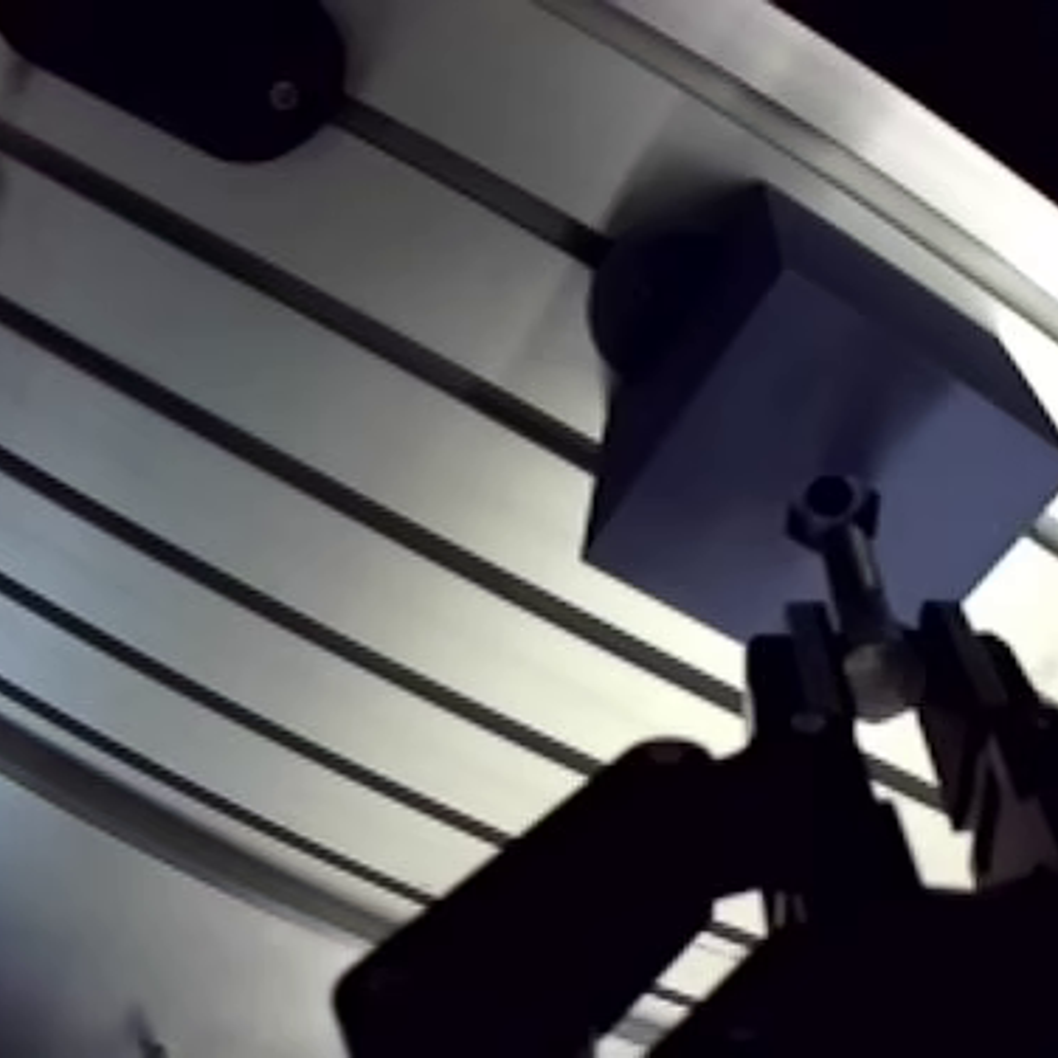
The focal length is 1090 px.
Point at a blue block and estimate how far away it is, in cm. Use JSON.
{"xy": [806, 372], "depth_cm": 19.8}
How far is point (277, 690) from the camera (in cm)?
33.5
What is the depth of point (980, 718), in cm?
14.2
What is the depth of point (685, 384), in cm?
21.1
